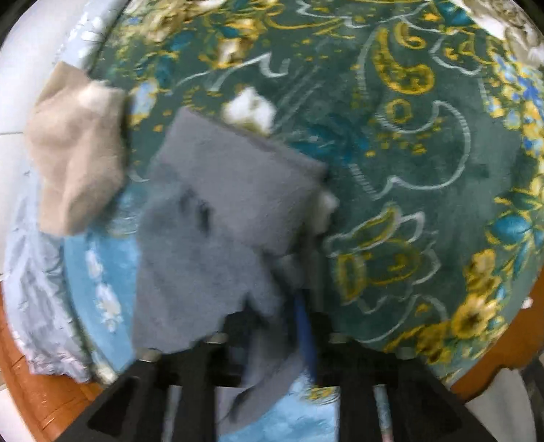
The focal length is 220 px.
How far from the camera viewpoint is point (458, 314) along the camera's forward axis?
0.12 m

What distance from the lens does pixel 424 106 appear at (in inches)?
4.39

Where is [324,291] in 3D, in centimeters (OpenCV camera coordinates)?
(3.9, 5.2, 15.8)

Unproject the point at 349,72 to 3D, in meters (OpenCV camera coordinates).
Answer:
(0.054, -0.107, 0.128)

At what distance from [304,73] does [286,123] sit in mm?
44

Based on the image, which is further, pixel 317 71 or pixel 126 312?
pixel 126 312

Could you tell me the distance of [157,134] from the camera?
211 mm

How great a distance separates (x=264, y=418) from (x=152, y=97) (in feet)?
1.42

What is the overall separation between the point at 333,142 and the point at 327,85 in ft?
0.14

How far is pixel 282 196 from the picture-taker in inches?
5.05

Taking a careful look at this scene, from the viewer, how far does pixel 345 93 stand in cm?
13.3

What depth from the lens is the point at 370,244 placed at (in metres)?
0.14

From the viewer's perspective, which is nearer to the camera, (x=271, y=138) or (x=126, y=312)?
(x=271, y=138)

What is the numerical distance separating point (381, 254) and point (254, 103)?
5.80 inches

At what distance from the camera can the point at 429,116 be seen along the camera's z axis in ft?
0.36

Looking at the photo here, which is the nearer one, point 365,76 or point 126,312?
point 365,76

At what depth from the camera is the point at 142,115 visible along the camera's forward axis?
0.22 m

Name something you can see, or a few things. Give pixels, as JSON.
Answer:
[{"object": "grey sock", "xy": [227, 198]}, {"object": "beige sock", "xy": [74, 162]}]
